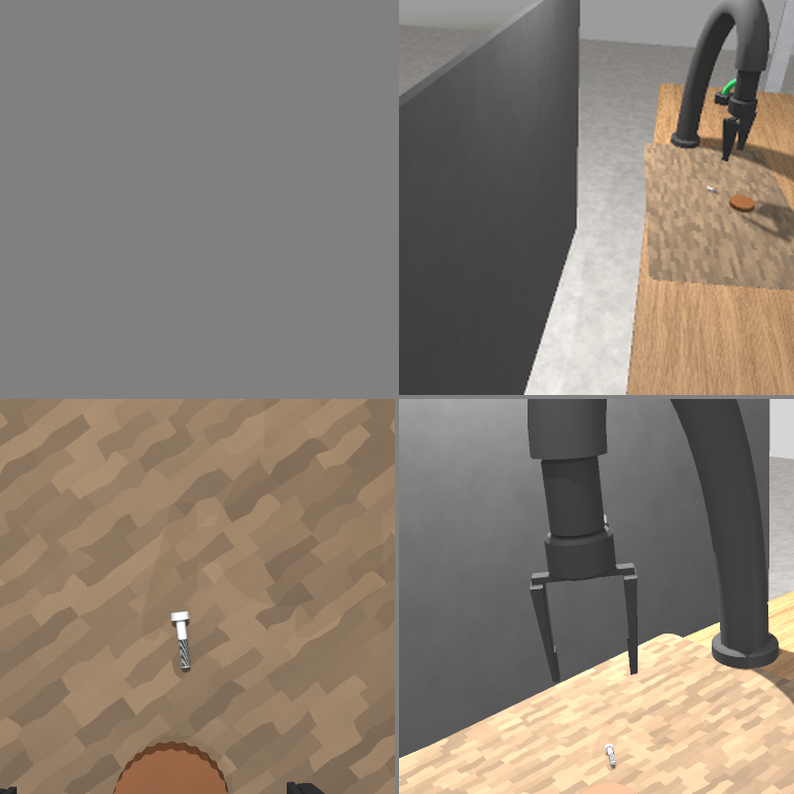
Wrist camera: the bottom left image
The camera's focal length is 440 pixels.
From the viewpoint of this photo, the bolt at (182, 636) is 23 centimetres away.
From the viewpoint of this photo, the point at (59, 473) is 24 centimetres away.
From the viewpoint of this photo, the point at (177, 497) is 24 centimetres away.
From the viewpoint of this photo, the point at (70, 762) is 23 centimetres away.
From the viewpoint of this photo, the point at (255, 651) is 24 centimetres away.
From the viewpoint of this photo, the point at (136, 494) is 24 centimetres away.
